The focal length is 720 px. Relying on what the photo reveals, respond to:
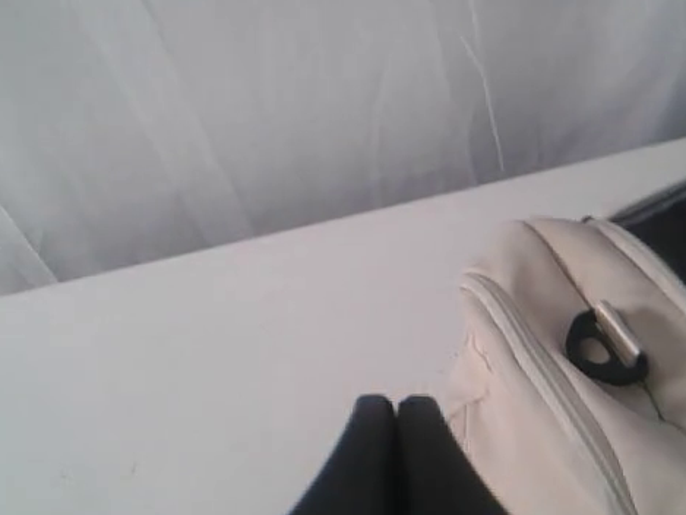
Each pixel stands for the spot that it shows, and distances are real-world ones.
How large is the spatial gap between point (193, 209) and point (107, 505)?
38.2cm

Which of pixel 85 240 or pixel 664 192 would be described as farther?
pixel 85 240

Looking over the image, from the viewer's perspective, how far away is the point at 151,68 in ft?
2.450

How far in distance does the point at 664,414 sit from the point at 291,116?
22.47 inches

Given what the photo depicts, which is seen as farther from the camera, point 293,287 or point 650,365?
point 293,287

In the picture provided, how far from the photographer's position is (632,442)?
25.7 centimetres

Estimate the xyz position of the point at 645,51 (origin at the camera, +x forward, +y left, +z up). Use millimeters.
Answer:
(736, -315, 214)

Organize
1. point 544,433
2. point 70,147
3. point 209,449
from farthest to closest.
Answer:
point 70,147 → point 209,449 → point 544,433

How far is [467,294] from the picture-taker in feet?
1.175

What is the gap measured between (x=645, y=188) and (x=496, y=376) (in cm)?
46.3

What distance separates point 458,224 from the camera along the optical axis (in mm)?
756

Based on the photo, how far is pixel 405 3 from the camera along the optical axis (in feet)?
2.309

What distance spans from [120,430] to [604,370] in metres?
0.455

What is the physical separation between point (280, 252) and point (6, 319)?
0.307 meters

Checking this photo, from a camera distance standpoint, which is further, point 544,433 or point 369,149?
point 369,149

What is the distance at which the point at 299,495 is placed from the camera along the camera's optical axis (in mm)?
526

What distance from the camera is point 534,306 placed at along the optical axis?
33.6 cm

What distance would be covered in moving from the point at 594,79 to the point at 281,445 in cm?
49.8

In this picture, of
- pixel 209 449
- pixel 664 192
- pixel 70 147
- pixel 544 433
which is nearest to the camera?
pixel 544 433

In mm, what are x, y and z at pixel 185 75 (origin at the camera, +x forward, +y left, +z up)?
(751, 161, 186)

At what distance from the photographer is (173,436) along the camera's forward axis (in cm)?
60.5

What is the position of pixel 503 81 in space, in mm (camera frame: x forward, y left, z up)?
(755, -171, 187)

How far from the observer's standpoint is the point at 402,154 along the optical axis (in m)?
0.811
